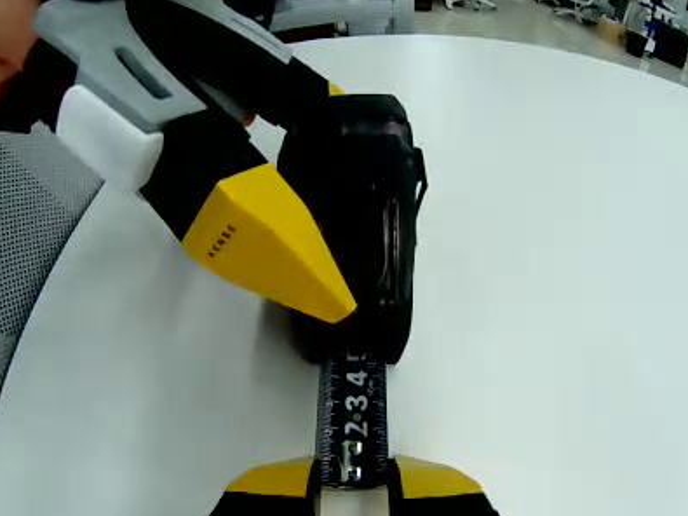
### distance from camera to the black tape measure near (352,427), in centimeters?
The depth is 11.2 cm.

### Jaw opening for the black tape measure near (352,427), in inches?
I'd say 0.9 in.

